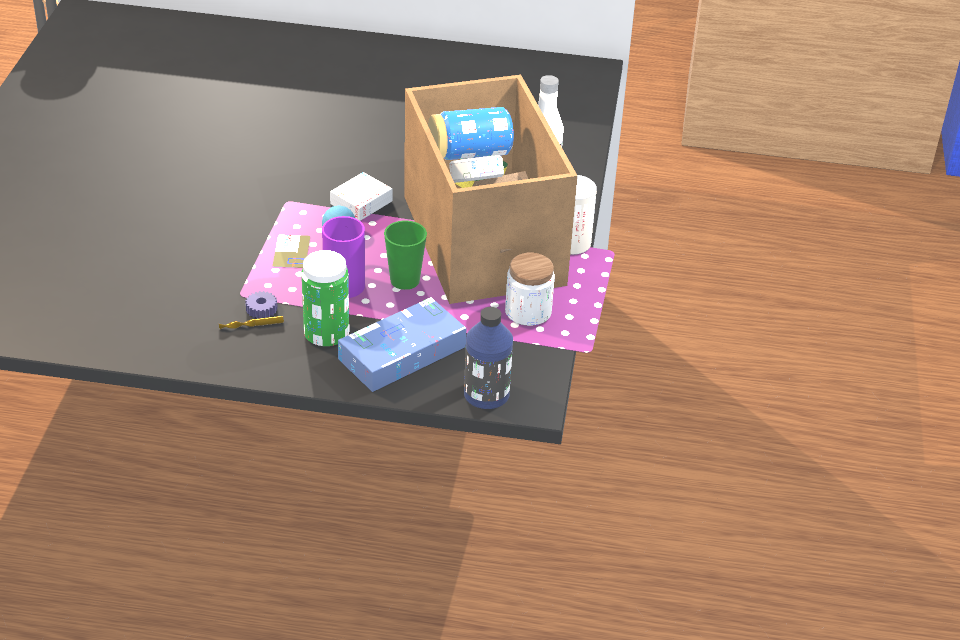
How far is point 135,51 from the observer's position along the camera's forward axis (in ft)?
10.46

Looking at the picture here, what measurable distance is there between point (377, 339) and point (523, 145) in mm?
483

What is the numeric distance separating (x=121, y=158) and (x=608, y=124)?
88.9 cm

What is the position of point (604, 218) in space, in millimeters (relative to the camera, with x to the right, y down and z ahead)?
(264, -215, 3483)

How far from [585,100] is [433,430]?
72.6cm

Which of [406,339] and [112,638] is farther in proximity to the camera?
[112,638]

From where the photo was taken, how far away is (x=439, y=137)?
266.5 centimetres

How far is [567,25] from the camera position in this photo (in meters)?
3.20

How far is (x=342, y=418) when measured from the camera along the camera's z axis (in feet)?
10.88

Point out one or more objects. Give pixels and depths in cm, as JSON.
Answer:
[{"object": "box", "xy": [362, 195], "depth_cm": 280.7}, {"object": "gear", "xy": [261, 304], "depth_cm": 259.5}]

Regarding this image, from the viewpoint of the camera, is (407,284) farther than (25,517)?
No

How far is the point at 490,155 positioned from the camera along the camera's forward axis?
2.72m

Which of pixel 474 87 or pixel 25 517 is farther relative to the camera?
pixel 25 517

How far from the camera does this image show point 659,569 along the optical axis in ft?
9.98

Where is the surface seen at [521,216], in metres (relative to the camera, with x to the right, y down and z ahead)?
(0.065, -0.162, 2.564)

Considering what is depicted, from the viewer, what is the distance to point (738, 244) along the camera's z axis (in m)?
3.81

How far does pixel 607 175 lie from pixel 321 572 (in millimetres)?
1027

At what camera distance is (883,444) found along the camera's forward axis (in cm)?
331.6
